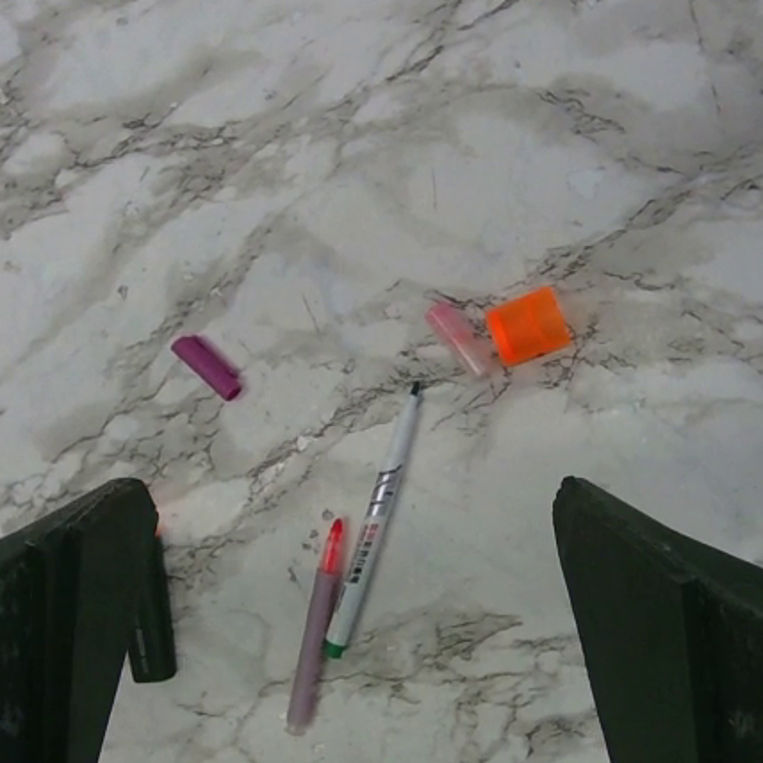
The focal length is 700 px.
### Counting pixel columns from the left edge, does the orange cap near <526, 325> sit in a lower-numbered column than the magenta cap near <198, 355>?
no

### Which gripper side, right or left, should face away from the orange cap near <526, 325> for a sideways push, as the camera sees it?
left

